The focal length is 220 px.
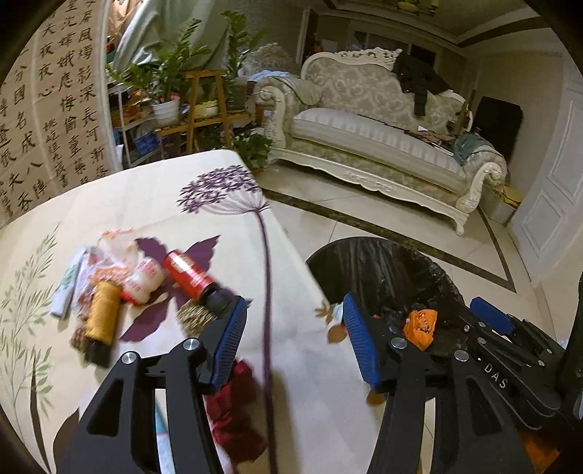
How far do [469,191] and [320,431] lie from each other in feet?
5.526

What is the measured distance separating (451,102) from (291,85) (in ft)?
4.685

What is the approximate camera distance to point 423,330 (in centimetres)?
28.8

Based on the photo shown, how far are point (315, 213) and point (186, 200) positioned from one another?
1113 millimetres

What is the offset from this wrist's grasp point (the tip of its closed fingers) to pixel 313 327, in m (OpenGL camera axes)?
(0.015, -0.026, -0.028)

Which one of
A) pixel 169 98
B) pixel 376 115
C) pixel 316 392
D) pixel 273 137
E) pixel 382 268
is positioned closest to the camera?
pixel 316 392

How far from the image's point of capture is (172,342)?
0.135 metres

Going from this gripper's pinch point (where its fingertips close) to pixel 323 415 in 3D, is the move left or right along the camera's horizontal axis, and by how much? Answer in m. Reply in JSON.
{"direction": "right", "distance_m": 0.019}

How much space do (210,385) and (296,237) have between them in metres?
1.101

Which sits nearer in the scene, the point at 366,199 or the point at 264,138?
the point at 264,138

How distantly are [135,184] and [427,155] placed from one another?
1.499 m

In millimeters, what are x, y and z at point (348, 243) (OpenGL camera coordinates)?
(87, 2, -352)

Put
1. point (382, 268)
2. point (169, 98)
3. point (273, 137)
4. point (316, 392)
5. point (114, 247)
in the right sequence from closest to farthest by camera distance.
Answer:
point (316, 392), point (114, 247), point (382, 268), point (169, 98), point (273, 137)

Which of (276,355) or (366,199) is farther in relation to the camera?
(366,199)

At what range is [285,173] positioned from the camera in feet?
5.284

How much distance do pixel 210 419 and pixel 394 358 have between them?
102 mm

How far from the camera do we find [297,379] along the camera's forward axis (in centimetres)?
13.0

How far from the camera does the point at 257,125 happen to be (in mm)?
2435

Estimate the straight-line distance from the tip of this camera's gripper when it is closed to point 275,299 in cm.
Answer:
4.5

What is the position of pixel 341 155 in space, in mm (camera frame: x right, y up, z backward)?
(320, 606, -1399)

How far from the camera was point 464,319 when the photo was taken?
0.129 metres

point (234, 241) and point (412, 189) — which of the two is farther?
point (412, 189)

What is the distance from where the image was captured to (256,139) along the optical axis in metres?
1.350

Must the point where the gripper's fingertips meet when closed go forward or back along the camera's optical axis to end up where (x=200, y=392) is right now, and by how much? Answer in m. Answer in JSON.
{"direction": "back", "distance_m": 0.074}

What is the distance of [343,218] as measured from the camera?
1.320m

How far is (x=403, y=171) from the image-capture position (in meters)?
1.294

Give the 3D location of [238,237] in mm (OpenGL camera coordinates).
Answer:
(-55, 7, -216)
